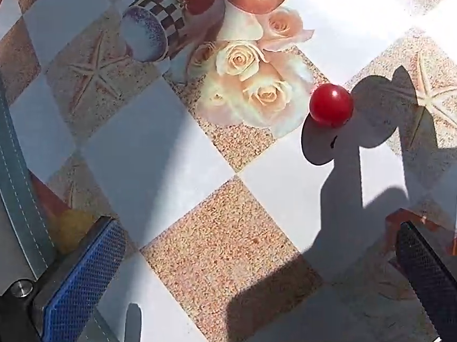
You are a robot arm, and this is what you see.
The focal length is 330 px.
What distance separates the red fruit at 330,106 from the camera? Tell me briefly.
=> The distance from the camera to the red fruit at 330,106 is 138 millimeters.
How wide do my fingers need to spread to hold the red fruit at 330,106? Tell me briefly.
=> To fit around the red fruit at 330,106, the fingers should spread 19 millimeters.
